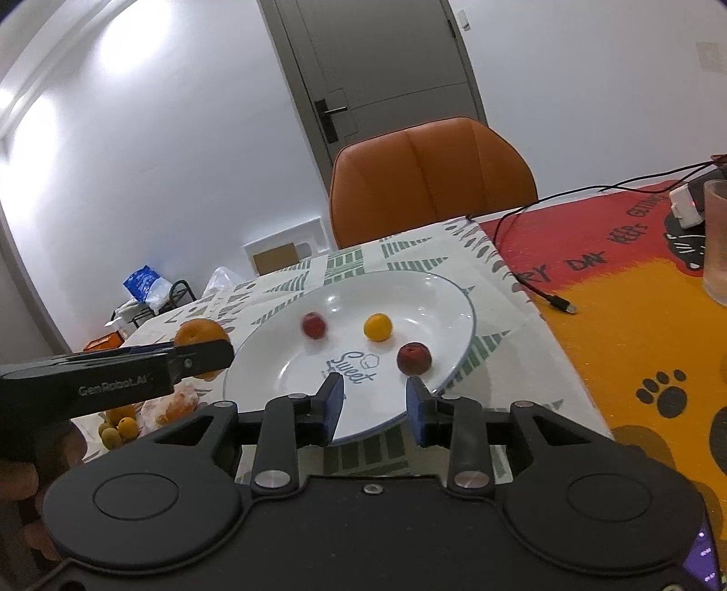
> Checking: how far is the spot at pixel [271, 123] from my camera right now (inches)?
58.9 in
> Which is farther from the spot the photo was taken from, the spot at pixel [355, 108] or the dark red round fruit at [314, 325]?
the spot at pixel [355, 108]
> From where this photo was taken, how far away is the glossy white round plate at [436, 296] (inches)?
11.4 in
